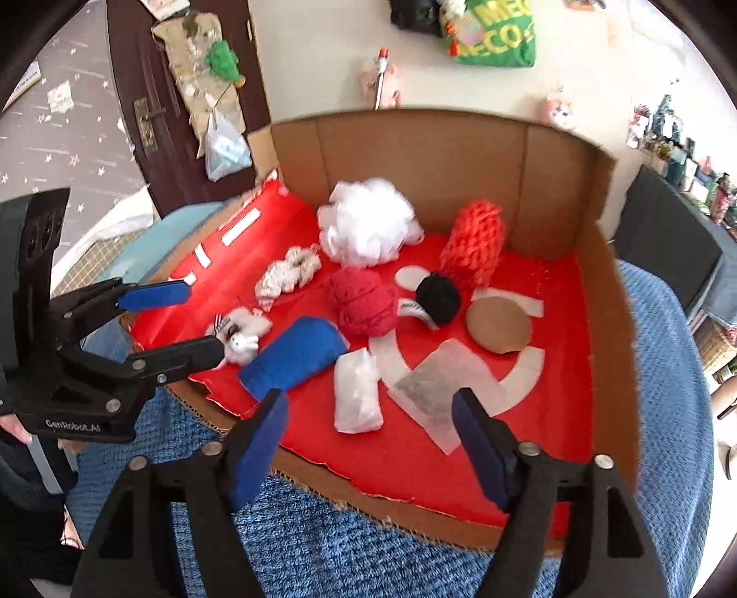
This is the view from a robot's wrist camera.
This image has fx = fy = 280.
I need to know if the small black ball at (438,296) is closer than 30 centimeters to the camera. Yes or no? Yes.
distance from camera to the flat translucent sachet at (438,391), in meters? The camera is 0.170 meters from the flat translucent sachet at (438,391).
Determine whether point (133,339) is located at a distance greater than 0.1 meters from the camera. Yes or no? Yes.
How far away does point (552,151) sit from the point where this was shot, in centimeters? 16.9 centimeters.
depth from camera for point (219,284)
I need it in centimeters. I'd estimate 25.3 centimeters.
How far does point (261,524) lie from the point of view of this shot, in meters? Roughly 0.130 meters.
